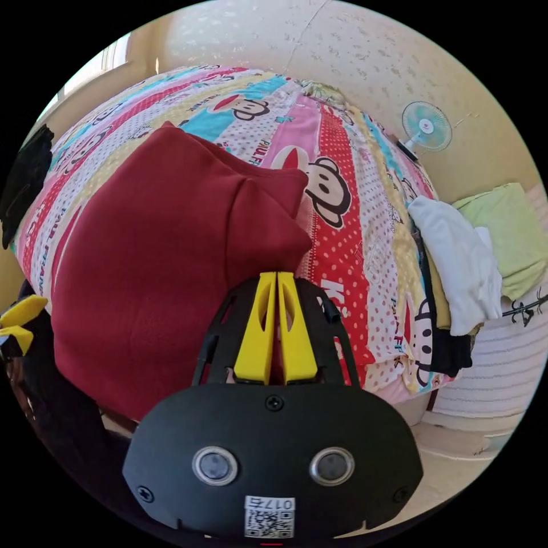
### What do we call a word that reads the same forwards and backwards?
A word that reads the same in both directions is called a palindrome.

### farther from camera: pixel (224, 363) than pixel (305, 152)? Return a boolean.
False

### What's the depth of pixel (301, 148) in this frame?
31.4 centimetres.

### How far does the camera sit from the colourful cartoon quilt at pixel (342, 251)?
25.7 centimetres.

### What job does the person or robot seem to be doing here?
Folding or sorting clothes

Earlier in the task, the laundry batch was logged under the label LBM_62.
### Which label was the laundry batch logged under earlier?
LBM_62

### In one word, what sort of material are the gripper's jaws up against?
Fabric

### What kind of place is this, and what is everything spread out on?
It looks like a bedroom, with things laid out on a bed with a colourful cartoon-print cover.

